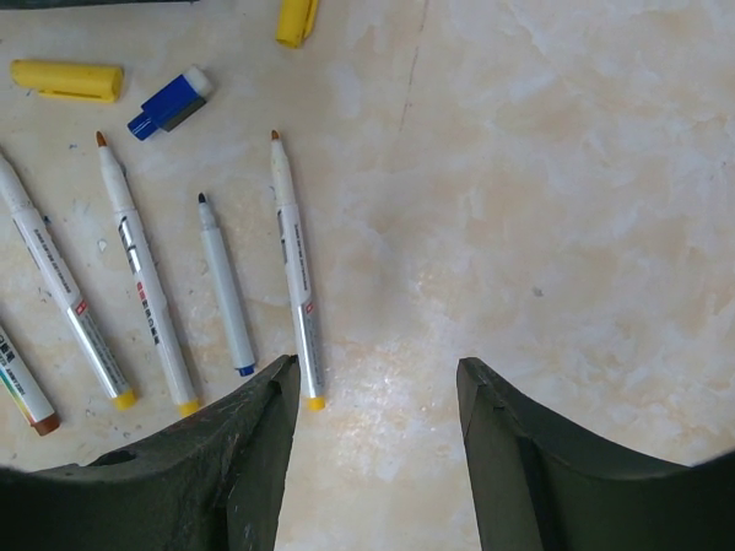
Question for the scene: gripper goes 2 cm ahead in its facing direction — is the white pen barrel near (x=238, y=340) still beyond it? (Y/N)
Y.
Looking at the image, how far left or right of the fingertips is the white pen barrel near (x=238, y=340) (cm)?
Left 6.9 cm.
